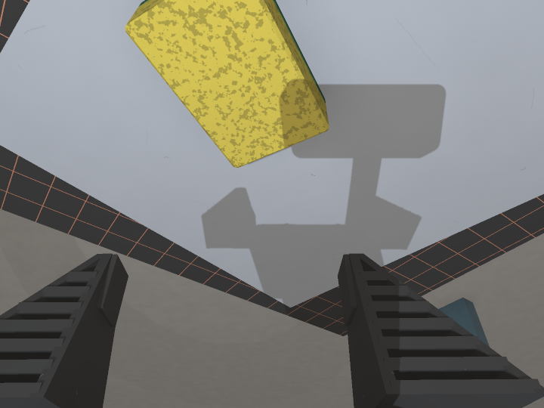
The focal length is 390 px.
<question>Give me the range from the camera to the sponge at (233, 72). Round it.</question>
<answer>About 22 cm.</answer>
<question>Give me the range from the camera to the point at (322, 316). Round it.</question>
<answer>About 50 cm.</answer>
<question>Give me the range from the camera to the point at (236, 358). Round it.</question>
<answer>About 248 cm.</answer>
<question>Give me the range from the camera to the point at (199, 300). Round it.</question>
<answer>About 197 cm.</answer>
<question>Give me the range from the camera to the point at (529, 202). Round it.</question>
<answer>About 34 cm.</answer>
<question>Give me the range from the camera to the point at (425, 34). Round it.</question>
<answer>About 24 cm.</answer>
